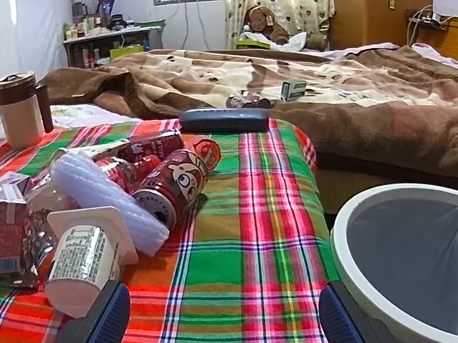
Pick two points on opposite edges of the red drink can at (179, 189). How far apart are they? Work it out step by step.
Actual size ≈ 4.6 cm
Endpoints: (155, 169), (194, 201)
Size in the image = sqrt((194 - 155)^2 + (201 - 169)^2) = 50 px
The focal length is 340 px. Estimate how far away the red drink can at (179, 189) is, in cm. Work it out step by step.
Depth = focal length * actual size / size in the image = 340 * 4.6 / 50 = 31.3 cm
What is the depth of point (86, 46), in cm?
235.6
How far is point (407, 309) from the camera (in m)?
0.354
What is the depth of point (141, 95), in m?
0.978
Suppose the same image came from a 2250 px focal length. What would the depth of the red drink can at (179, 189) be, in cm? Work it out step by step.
Depth = focal length * actual size / size in the image = 2250 * 4.6 / 50 = 207.0 cm
